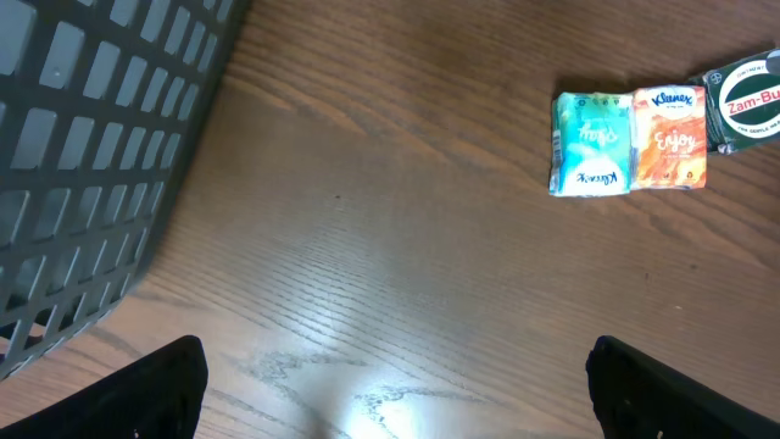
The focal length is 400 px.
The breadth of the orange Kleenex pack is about 5.1 centimetres.
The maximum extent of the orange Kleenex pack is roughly 7.3 centimetres.
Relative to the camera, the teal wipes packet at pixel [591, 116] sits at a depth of 28.1 centimetres.
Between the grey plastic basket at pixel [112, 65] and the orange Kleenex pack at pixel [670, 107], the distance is 34.4 centimetres.
